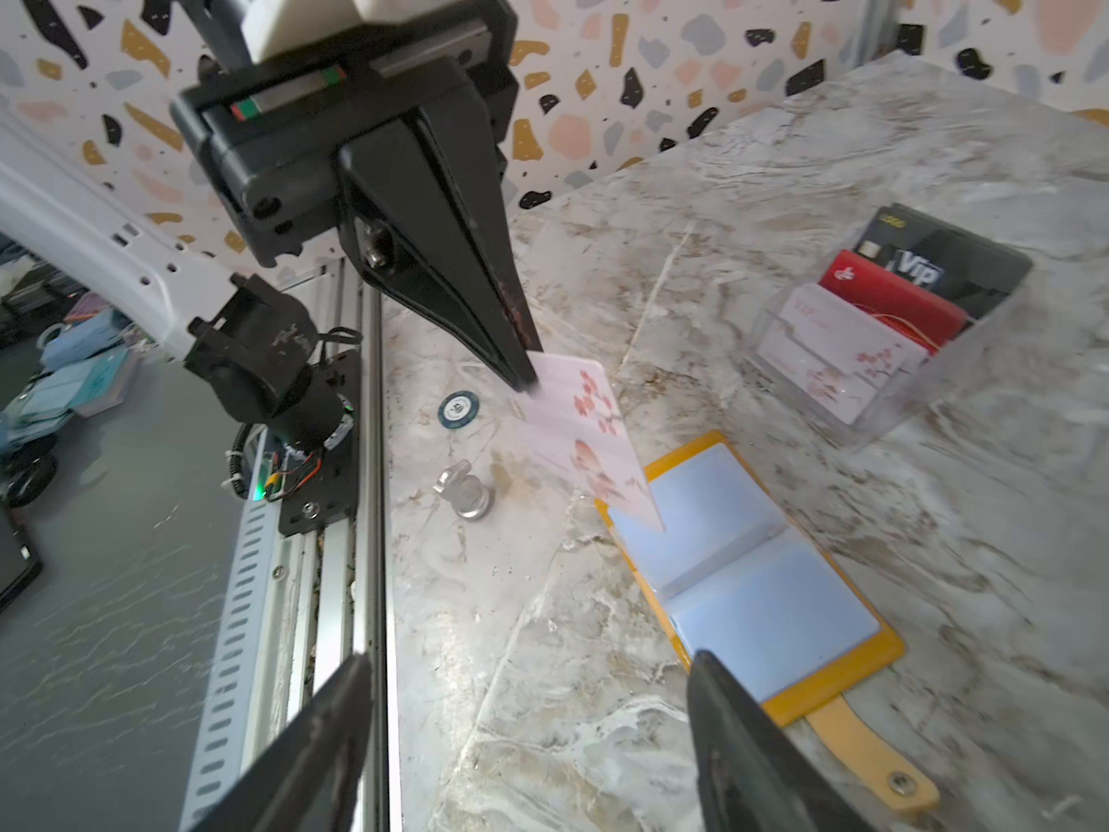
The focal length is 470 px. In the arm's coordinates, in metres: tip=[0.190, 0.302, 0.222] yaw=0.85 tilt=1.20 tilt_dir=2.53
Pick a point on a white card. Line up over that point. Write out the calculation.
White card: at (583, 425)
Where the gripper would land: (625, 779)
Error right in the image ≈ 0.016 m (measured parallel to the ground, though from here the point appears left of the landing spot)
Error up in the image ≈ 0.067 m
Image right, in the arm's axes = (cos(yaw), sin(yaw)) = (cos(0.85), sin(0.85)) = (0.660, 0.751)
Image up, in the arm's axes = (-sin(yaw), cos(yaw)) = (-0.751, 0.660)
Move = error right * image right + error up * image up = 0.016 * (0.660, 0.751) + 0.067 * (-0.751, 0.660) = (-0.040, 0.056) m
Target = tip + move = (0.190, 0.302) + (-0.040, 0.056) = (0.150, 0.358) m
Length of the move = sqrt((-0.040)^2 + 0.056^2) = 0.069 m
Lined up to begin with (within 0.02 m)? 0.069 >= 0.02, so no
